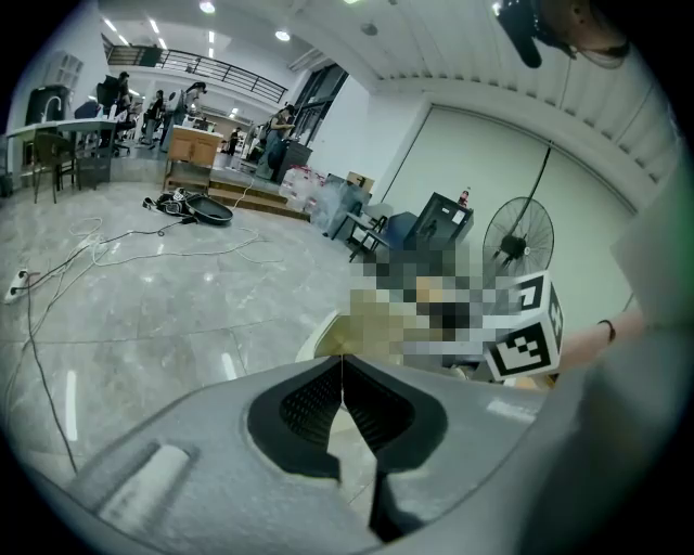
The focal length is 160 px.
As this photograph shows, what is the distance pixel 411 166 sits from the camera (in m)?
2.052

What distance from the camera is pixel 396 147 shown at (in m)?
1.962

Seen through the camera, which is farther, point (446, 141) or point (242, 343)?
point (446, 141)

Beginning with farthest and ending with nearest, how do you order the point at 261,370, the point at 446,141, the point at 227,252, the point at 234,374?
the point at 446,141 > the point at 227,252 > the point at 261,370 > the point at 234,374

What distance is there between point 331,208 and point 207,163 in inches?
67.09

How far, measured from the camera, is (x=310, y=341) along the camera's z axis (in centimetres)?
31.8

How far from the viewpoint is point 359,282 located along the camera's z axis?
5.176 feet

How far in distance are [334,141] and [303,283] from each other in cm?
322.4

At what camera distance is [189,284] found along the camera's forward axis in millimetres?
658

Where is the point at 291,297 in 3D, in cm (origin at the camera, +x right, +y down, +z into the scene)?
(-31.3, 13.3, 97.1)

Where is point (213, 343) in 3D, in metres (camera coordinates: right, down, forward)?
(-0.515, 0.269, 0.527)

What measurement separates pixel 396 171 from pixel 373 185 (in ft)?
1.443

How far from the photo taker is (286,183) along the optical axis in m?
2.233

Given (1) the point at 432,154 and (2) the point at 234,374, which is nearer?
(2) the point at 234,374

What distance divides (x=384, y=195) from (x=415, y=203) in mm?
544

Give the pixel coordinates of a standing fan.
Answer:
[519,233]

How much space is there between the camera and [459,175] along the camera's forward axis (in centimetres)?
163.8

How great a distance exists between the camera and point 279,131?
93.37 inches
